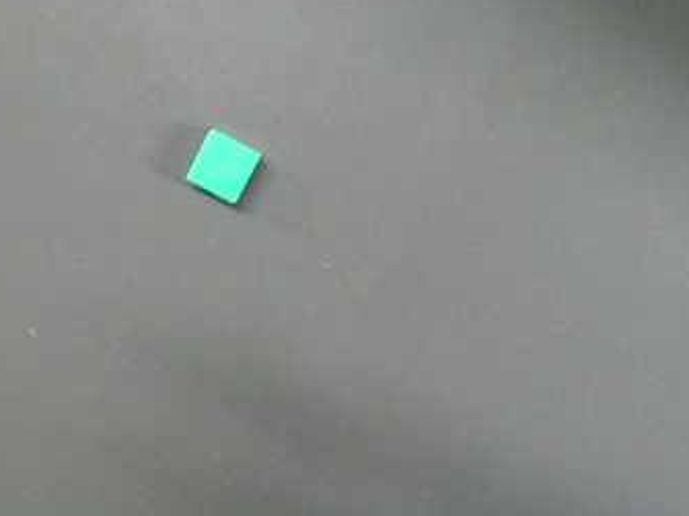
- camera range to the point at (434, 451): 58.2 centimetres
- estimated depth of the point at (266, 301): 55.2 centimetres
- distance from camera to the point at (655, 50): 55.0 centimetres
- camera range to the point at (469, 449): 58.5 centimetres
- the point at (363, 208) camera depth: 54.8 centimetres
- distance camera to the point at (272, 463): 57.2 centimetres
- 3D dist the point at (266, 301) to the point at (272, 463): 12.1 centimetres
